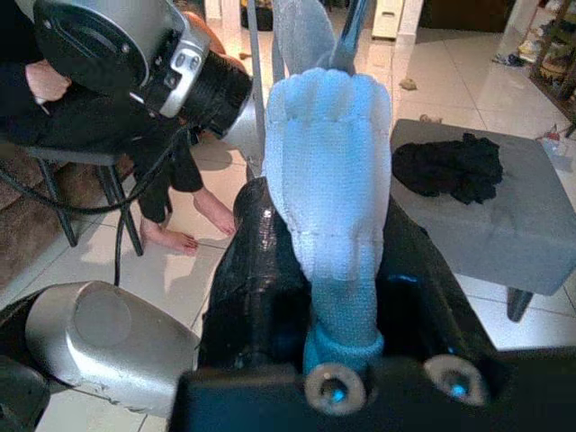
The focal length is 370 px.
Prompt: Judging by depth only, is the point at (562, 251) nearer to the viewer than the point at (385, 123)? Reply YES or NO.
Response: NO

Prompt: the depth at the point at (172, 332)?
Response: 337 millimetres

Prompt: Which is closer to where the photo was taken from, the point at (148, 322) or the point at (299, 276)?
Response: the point at (299, 276)

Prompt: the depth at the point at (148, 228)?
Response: 1116 millimetres

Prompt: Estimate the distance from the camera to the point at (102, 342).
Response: 281 millimetres

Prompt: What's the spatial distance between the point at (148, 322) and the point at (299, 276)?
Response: 303 millimetres

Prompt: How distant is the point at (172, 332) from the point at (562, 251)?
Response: 894 millimetres

